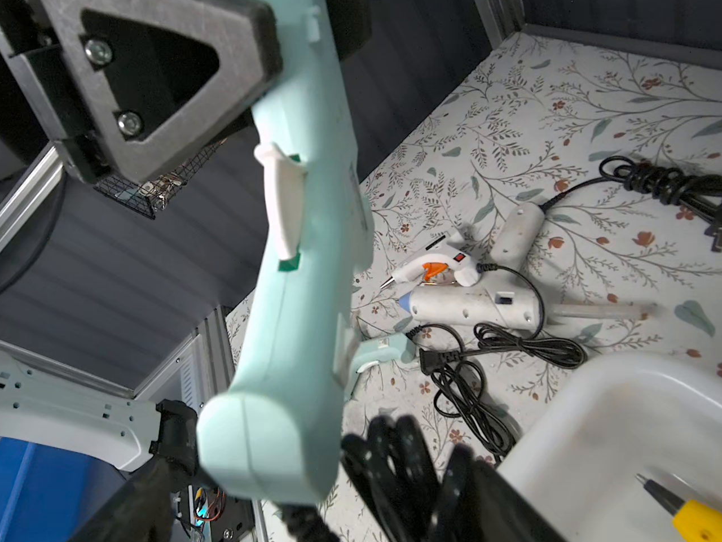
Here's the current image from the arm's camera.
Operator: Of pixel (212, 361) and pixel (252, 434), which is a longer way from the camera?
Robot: pixel (212, 361)
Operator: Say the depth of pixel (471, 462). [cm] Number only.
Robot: 9.2
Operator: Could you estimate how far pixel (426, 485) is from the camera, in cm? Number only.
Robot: 8.5
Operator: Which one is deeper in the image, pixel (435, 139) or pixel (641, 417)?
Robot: pixel (435, 139)
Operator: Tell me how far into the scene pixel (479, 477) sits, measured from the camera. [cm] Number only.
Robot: 8.9
